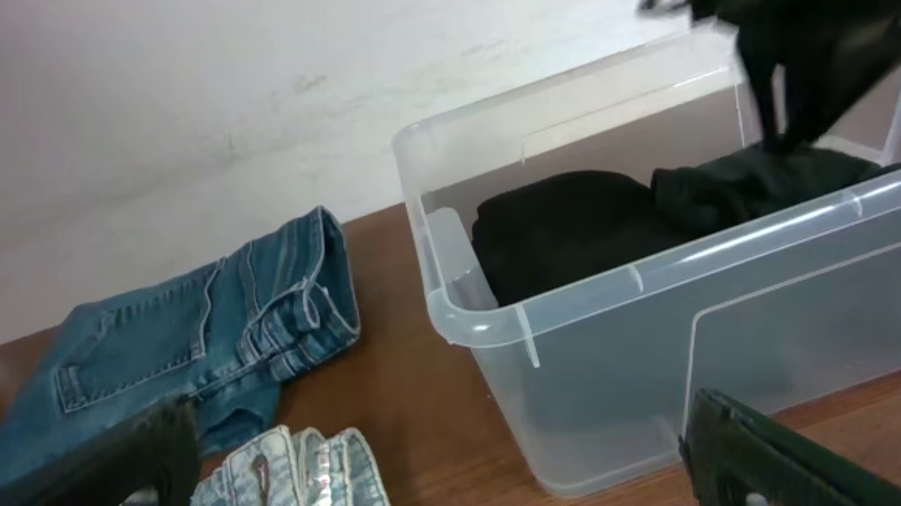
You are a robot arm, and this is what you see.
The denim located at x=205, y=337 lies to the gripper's left.
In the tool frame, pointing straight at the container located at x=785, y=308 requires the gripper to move down.
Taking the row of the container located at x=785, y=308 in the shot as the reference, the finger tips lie below it.
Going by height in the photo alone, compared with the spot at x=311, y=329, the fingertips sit lower.
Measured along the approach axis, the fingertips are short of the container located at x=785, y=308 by 10.4 cm.
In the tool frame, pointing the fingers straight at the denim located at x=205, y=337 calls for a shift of 19.7 cm left and 17.8 cm down.
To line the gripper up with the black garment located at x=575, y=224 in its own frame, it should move 9.5 cm right and 8.2 cm down.
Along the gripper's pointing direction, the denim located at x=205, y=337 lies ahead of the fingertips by 26.0 cm.
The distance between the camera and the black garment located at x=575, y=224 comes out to 37.6 cm.
